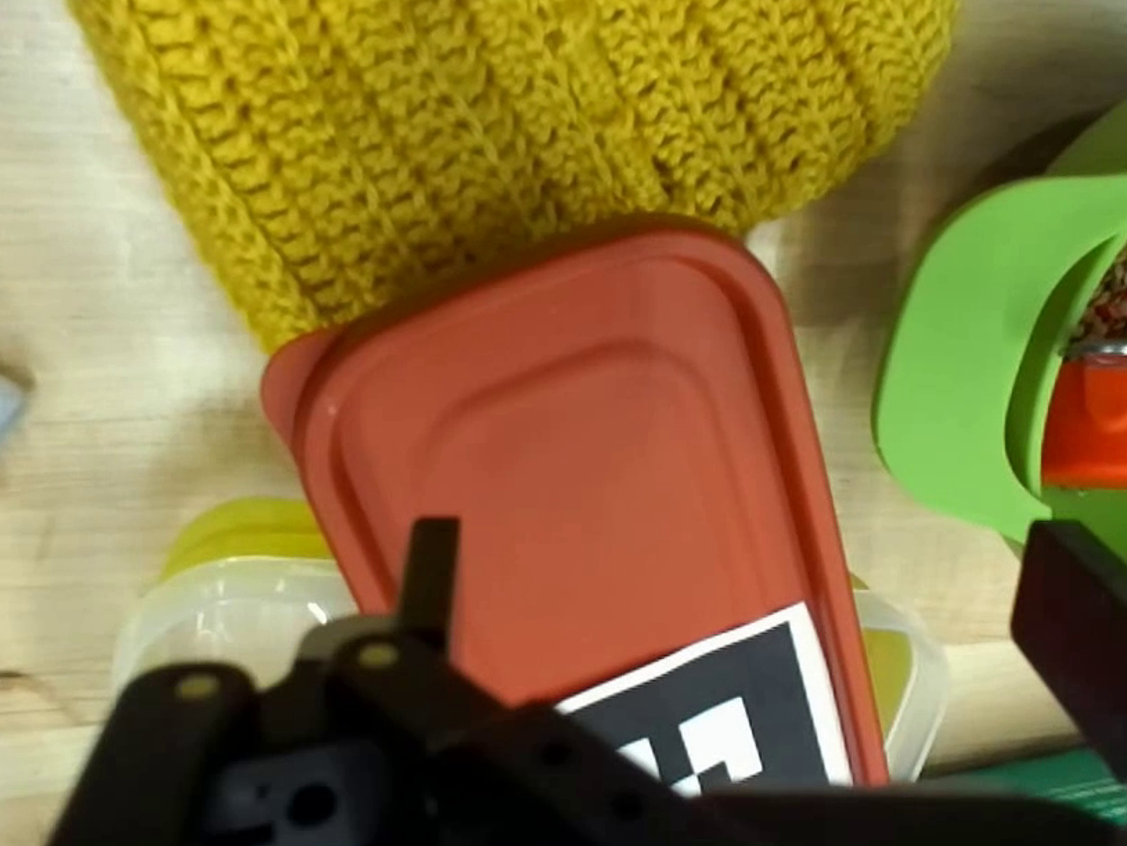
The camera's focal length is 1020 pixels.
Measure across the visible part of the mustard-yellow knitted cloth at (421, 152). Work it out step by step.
True size ≈ 19.2 cm
Edges: (148, 152), (874, 152)
Size in the image = 874 - 148 = 726 px
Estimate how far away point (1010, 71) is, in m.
0.304
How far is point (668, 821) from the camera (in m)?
0.083
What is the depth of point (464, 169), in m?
0.233
